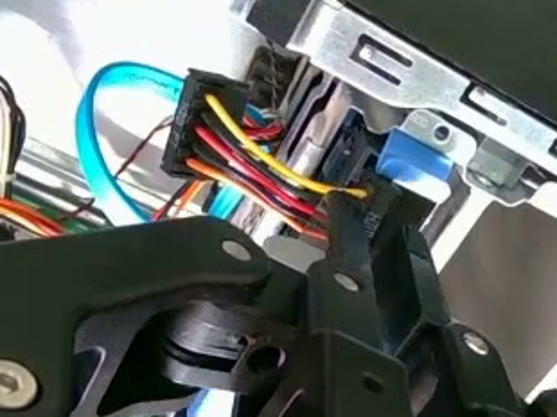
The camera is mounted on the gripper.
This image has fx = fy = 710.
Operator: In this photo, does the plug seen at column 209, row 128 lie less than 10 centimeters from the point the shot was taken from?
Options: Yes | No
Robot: No
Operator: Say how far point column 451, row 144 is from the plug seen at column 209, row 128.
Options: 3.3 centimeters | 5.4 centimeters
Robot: 5.4 centimeters
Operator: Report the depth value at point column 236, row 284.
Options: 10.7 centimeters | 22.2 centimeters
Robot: 10.7 centimeters
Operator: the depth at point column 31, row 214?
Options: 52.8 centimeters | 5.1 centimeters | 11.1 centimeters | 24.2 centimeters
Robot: 24.2 centimeters
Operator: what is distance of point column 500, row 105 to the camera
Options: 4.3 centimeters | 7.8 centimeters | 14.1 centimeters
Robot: 14.1 centimeters
